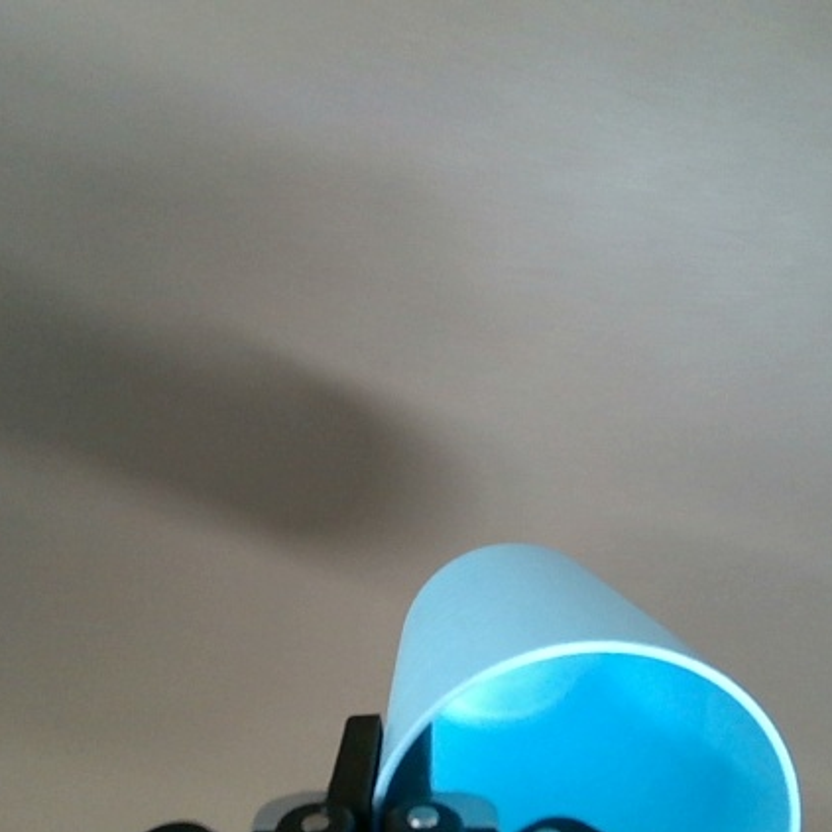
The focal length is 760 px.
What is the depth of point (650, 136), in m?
0.261
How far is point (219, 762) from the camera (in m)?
0.360
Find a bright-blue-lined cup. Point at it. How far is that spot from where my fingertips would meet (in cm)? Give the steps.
Where the fingertips would meet: at (389, 752), depth ≈ 16.4 cm
Bright-blue-lined cup: at (559, 703), depth ≈ 21.3 cm
Ahead = object depth - fingertip depth = 21.3 - 16.4 = 4.9 cm
Right of the fingertips ≈ 4.4 cm
Down from the fingertips ≈ 0.4 cm
Straight-line distance = √(ahead² + right² + down²) = √(4.9² + 4.4² + 0.4²) = 6.6 cm
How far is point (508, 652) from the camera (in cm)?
12.6
